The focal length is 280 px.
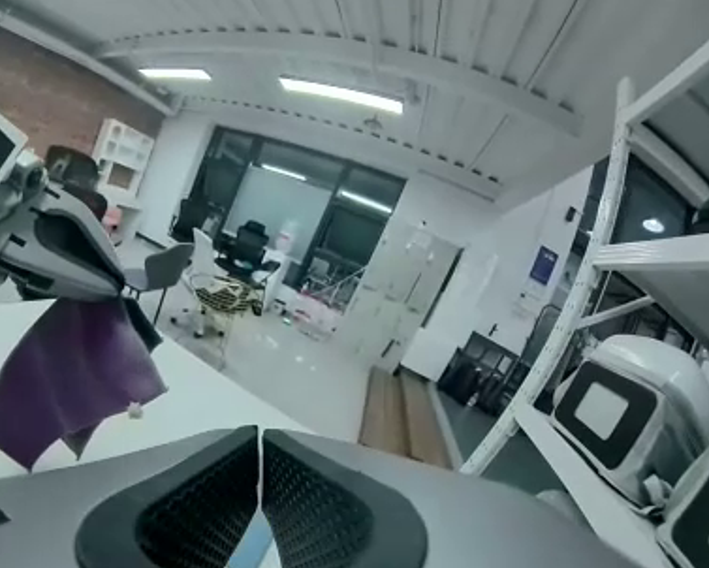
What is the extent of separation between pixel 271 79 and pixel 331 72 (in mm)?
922

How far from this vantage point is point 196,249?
1931mm

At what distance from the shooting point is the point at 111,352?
0.18m

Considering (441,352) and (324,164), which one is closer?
(441,352)

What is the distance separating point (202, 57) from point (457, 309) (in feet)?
14.23

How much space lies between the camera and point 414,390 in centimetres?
306.7

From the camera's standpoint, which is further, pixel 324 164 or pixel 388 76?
pixel 324 164

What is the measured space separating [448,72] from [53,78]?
4695 mm

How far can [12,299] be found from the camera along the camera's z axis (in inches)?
39.82

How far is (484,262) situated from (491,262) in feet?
0.32

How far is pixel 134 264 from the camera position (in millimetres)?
2901

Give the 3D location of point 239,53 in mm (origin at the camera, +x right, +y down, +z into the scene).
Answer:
(-1052, -2526, 2418)

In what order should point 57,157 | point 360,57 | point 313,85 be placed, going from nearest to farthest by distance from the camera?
point 57,157 → point 360,57 → point 313,85

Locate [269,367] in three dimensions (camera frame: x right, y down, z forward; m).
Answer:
(-0.710, 0.738, 2.341)

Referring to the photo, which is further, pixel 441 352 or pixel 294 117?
pixel 294 117

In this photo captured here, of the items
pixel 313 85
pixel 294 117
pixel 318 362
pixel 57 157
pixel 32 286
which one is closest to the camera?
pixel 32 286

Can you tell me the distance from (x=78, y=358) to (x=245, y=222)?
174.39 inches

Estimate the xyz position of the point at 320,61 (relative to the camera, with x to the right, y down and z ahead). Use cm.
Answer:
(-19.0, -212.6, 235.1)

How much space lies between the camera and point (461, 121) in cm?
271.5

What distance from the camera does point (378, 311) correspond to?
3.56 meters

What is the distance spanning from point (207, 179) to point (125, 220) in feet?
5.30

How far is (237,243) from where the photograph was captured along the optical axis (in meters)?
3.89

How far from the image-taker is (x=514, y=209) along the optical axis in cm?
369.9
